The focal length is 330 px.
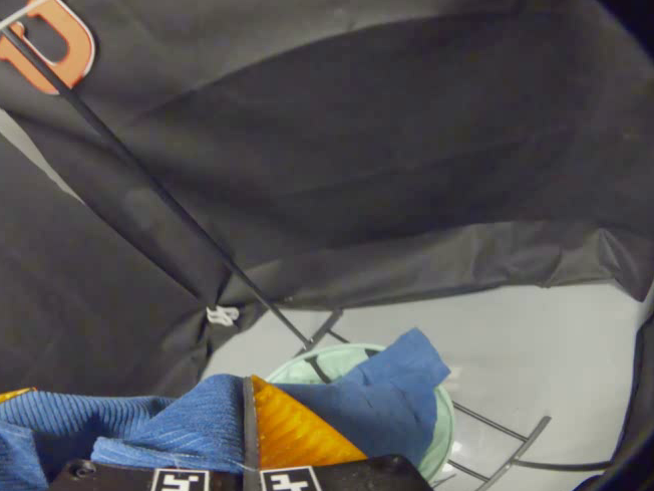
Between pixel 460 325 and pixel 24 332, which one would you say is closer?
pixel 24 332

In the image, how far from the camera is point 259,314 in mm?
1097

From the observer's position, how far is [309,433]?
90mm

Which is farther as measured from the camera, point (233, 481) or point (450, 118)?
point (450, 118)

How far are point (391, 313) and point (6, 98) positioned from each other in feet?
4.48

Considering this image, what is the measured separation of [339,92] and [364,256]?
1.876 feet

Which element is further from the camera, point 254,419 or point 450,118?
point 450,118

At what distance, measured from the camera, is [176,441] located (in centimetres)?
7.3

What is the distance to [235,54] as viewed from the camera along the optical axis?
1.517 ft

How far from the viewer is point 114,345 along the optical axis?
2.555 ft

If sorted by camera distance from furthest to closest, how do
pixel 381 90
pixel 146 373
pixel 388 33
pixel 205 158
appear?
pixel 146 373 → pixel 205 158 → pixel 381 90 → pixel 388 33

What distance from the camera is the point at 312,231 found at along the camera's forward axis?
0.85m

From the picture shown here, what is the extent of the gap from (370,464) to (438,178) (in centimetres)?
72.4

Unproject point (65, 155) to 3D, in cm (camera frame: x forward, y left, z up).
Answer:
(61.4, 67.1, 29.3)

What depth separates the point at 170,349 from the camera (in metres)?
0.95

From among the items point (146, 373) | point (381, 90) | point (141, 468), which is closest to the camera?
point (141, 468)

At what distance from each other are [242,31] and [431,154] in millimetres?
459

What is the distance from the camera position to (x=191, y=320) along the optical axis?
3.312ft

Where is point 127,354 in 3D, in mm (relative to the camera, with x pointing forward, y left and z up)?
(822, 611, -405)

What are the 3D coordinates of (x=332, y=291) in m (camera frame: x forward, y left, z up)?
(1.056, -0.022, -0.171)

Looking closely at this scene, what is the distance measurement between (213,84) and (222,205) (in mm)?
361

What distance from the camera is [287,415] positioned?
0.10 metres

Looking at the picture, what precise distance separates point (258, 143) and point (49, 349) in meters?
0.85
